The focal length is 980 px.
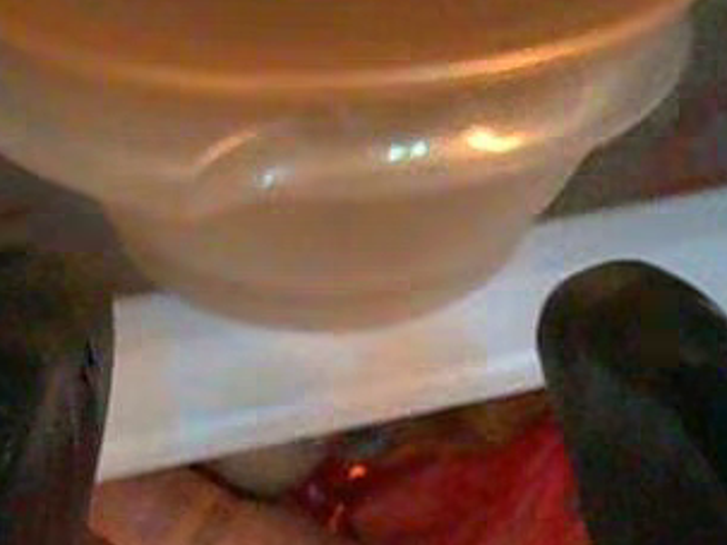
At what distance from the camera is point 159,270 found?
15.5 centimetres

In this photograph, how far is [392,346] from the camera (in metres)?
0.160

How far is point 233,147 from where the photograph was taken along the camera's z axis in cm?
13.2

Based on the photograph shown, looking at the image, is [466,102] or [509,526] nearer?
[466,102]

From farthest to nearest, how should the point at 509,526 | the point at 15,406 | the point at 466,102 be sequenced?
the point at 509,526 → the point at 466,102 → the point at 15,406

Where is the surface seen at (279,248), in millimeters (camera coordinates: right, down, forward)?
(-13, -4, 144)

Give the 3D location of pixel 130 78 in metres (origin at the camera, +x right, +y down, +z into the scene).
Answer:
(-0.031, -0.026, 0.128)

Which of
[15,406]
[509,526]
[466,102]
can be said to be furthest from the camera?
[509,526]

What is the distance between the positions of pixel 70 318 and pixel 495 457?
0.842 feet

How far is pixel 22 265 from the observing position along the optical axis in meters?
0.094

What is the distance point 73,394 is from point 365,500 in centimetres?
26.4

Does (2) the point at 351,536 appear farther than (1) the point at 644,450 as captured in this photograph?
Yes

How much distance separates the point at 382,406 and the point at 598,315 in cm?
6.1

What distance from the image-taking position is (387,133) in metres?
0.132

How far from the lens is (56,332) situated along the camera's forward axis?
0.266 feet

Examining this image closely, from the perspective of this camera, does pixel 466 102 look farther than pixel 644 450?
Yes

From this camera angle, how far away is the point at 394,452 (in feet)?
1.099

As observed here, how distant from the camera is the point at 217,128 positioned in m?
0.131

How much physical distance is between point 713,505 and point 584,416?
2.6cm

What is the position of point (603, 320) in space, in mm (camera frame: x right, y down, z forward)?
(23, 5, 96)

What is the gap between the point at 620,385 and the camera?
8.8 centimetres

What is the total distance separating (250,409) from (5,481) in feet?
0.289

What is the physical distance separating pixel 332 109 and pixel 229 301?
0.041 m
